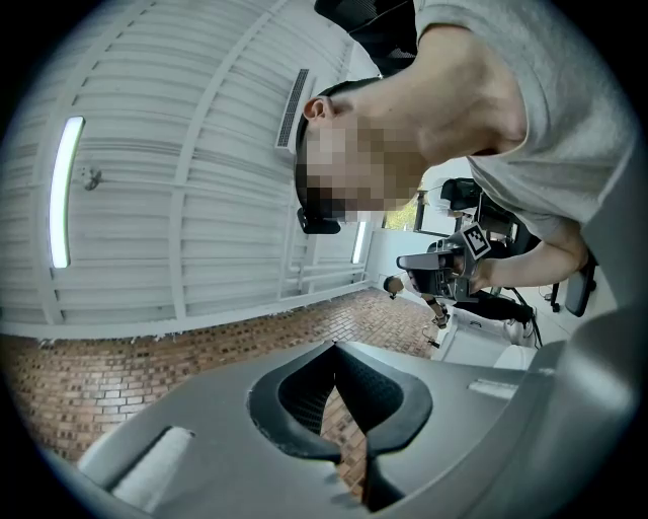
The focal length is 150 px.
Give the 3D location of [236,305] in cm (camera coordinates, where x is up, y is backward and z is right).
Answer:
(-58.1, -173.6, -113.4)

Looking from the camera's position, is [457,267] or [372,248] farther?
[372,248]

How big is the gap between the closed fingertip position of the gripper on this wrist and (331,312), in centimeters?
202.5

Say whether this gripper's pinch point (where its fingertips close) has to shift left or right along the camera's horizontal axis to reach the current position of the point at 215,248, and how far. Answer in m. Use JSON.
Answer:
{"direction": "left", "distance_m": 1.202}

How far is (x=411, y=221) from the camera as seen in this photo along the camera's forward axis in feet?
10.276

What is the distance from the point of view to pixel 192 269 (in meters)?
1.309

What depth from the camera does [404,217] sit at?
3.238m

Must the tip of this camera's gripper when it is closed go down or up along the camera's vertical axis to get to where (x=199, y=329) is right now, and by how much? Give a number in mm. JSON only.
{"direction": "down", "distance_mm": 590}

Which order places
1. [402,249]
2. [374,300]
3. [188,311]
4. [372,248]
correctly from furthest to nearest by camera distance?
[372,248] → [402,249] → [374,300] → [188,311]

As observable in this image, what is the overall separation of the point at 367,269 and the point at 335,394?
3071 mm

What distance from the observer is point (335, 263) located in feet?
9.228

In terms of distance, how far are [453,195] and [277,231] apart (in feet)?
7.181

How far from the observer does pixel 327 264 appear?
8.493ft

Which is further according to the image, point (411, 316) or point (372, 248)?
point (372, 248)

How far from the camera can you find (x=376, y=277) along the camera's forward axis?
11.567 feet

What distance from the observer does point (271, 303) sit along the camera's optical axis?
1.884 m

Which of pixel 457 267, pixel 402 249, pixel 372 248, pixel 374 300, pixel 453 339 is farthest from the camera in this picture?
pixel 372 248

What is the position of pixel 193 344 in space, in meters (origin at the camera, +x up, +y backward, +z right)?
(-0.690, -0.923, -1.079)

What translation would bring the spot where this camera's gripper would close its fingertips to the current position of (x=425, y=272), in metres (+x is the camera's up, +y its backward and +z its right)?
(0.029, -0.160, 0.188)

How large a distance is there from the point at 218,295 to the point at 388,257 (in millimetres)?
3276

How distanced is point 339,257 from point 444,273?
2706 mm

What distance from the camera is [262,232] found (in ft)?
5.864

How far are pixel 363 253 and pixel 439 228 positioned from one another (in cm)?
176.0

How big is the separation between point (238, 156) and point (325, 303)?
2.225 metres

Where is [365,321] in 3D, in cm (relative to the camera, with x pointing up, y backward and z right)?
(-81.5, -189.6, 51.2)

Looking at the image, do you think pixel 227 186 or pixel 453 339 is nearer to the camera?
pixel 453 339

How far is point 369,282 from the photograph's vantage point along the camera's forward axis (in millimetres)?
3506
